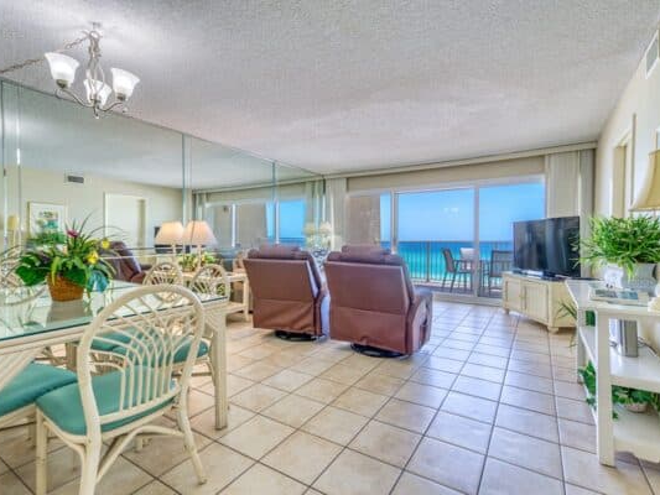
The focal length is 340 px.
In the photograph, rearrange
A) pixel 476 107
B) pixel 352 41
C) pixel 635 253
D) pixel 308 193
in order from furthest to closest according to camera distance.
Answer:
pixel 308 193 → pixel 476 107 → pixel 352 41 → pixel 635 253

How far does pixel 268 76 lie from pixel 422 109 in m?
1.57

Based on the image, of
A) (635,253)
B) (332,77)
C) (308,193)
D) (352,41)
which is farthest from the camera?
(308,193)

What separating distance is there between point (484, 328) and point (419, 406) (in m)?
2.23

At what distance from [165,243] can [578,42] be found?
438cm

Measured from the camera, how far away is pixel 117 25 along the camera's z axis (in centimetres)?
207

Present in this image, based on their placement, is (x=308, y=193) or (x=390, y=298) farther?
(x=308, y=193)

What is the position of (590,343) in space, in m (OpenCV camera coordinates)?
(1.58, 0.58, 2.01)

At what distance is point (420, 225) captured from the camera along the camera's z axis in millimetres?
6634

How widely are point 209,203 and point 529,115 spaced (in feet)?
15.5

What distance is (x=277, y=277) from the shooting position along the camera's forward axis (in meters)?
3.38

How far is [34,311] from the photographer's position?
62.6 inches

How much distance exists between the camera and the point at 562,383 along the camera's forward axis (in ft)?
8.12

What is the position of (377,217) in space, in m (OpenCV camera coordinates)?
(0.94, -0.60, 6.66)

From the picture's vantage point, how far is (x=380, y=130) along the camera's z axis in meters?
4.05

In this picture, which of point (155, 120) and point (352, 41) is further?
point (155, 120)

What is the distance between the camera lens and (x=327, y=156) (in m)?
5.46

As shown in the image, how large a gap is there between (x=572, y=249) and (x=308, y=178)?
4.77m

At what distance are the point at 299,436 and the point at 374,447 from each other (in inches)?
16.3

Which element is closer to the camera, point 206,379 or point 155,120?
point 206,379

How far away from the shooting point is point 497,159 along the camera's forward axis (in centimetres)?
514

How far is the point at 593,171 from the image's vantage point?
447 cm

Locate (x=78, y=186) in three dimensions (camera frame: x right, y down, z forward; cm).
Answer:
(-290, -71, 394)
